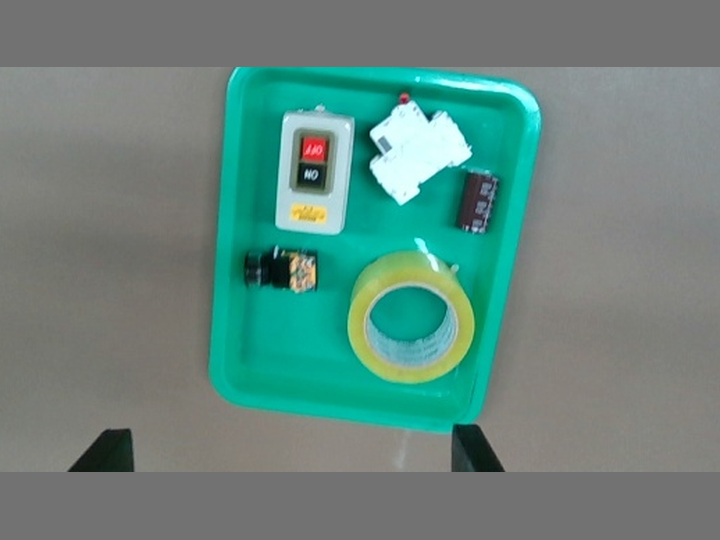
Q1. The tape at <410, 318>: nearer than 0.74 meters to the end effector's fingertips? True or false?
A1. true

